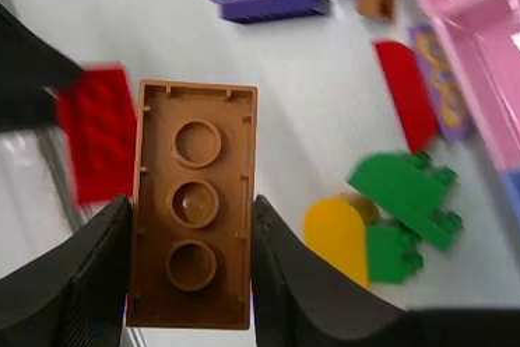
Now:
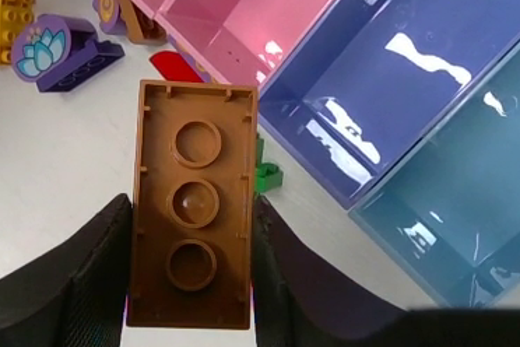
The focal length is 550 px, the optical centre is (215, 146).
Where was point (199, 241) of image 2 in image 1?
moved
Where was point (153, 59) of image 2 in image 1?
[379, 45]
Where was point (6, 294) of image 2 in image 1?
on the gripper
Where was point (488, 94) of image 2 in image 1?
out of view
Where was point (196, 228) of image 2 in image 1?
moved
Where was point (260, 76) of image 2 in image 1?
[507, 126]
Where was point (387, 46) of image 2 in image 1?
out of view
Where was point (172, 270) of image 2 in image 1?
moved
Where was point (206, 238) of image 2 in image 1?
moved
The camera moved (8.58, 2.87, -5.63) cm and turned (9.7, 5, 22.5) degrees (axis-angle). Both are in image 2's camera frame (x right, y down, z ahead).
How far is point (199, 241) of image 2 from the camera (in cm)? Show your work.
In image 1: it moved, so can't triangulate
Depth ~ 13.7 cm
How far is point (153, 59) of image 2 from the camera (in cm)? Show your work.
In image 1: (379, 45)
Lens distortion: small
Without the rotation = (379, 45) rotated by (-9.7, -5, -22.5) degrees = (295, 95)
Shift in x = 295 - 153 = 142 px
Pixels from centre = 295 - 215 = 80 px
Depth = (focal length * move right - pixels from centre * move ahead) / shift = (550 * 8.58 - 80 * (-5.63)) / 142 = (4719 - (-450.4)) / 142 = 5169.4 / 142 = 36.4 cm
